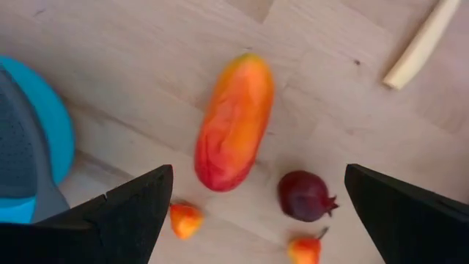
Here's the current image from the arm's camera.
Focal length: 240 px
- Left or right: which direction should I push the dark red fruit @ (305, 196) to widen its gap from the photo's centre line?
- right
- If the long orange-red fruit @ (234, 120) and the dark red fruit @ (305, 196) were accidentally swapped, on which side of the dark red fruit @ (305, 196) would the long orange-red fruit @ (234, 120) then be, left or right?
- right
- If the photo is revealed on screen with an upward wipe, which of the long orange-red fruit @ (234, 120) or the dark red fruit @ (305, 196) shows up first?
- the dark red fruit
